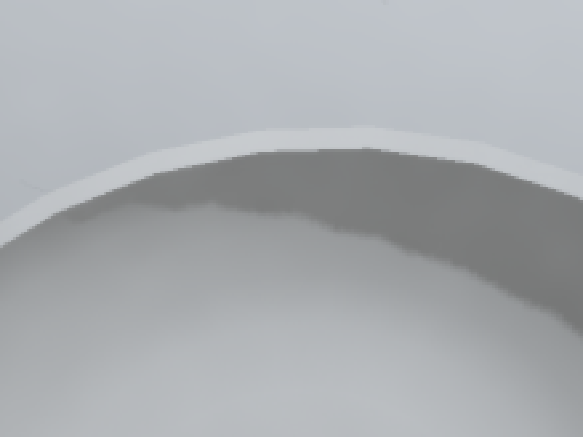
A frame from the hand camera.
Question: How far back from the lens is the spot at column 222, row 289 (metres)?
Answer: Approximately 0.190 m.

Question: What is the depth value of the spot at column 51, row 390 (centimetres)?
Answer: Approximately 19.2 cm.

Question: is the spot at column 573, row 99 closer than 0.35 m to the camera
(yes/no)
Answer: Yes.

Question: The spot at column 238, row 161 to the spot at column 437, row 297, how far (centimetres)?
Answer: Approximately 5.1 cm.

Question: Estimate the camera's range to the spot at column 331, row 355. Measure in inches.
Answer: Approximately 7.9 in.

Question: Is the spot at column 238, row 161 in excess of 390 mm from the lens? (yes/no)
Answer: No.

